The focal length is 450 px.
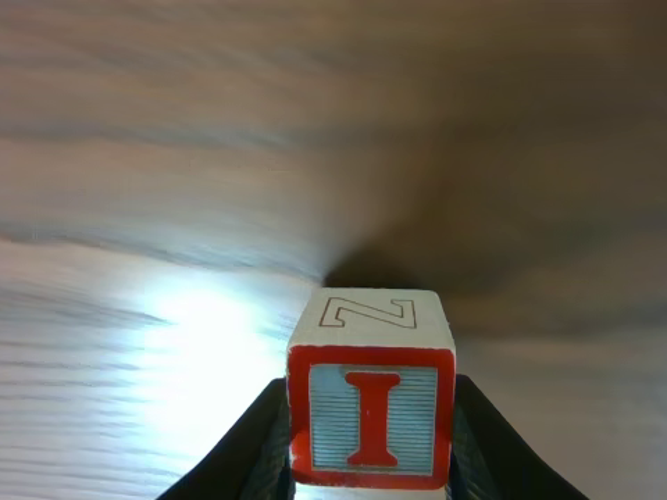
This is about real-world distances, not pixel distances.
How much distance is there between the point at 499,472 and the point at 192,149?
93mm

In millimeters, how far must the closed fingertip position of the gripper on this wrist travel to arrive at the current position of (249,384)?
39

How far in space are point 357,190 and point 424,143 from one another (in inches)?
0.75

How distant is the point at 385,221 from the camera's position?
0.11 m

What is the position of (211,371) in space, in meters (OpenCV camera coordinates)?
(-0.032, 0.032, 0.123)

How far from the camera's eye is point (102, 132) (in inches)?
4.39

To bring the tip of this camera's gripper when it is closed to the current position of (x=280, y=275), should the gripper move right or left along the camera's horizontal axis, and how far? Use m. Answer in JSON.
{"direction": "left", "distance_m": 0.019}

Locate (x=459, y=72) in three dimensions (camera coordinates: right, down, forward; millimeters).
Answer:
(28, -40, 98)

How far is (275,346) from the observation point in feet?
0.39

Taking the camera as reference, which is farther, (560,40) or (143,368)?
(143,368)

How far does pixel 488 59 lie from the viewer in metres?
0.10

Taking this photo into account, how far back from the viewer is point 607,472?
0.12m

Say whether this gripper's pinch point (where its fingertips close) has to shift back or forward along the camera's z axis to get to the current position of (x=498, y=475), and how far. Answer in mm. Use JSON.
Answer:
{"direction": "back", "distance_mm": 36}

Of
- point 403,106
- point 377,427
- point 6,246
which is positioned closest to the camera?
point 377,427

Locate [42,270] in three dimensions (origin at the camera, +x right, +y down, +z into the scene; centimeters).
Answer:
(-7.6, 0.5, 12.2)

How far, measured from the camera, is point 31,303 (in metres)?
0.12

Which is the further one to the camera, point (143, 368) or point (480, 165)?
point (143, 368)

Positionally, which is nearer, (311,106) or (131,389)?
(311,106)

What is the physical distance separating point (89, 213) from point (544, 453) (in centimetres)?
13.4

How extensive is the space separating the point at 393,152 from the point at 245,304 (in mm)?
53

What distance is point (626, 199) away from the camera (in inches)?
3.93

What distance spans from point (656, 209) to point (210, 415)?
4.91 inches

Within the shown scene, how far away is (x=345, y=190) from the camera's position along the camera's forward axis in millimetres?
108

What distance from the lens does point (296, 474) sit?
3.34 inches

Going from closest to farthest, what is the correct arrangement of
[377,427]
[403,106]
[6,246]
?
[377,427], [403,106], [6,246]

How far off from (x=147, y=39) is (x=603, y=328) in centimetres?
12.9

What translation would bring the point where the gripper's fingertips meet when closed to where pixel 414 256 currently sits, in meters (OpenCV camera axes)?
(0.014, -0.033, 0.014)
